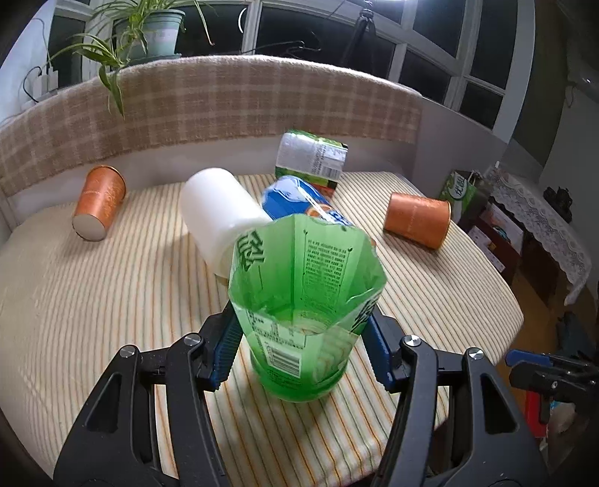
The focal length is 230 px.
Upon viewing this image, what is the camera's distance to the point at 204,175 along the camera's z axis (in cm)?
21.2

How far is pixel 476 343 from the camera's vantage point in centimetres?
18.7

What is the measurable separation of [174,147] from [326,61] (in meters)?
0.387

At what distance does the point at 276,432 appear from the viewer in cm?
12.0

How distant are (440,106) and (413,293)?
51.2 centimetres

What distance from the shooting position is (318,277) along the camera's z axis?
122 mm

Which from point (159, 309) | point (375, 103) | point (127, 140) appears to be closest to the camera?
point (159, 309)

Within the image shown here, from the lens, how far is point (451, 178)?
0.656 meters

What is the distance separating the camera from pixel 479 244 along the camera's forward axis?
55.5 cm

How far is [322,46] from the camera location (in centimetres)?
39.6

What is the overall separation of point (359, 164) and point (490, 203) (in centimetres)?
70.1

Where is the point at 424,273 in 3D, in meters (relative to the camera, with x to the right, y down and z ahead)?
(0.159, 0.046, 0.260)

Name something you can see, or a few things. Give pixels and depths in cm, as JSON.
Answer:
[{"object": "blue bottle", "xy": [300, 199], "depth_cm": 22.4}, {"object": "white cup", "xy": [221, 214], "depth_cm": 18.1}, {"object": "green cup", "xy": [305, 300], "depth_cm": 13.4}]

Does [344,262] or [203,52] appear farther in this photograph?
[203,52]

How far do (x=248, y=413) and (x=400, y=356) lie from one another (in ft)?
0.413

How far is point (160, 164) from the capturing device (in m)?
0.310

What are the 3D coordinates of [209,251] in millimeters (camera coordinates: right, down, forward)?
(-75, 11, 181)

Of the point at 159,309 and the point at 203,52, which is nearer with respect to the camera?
the point at 159,309
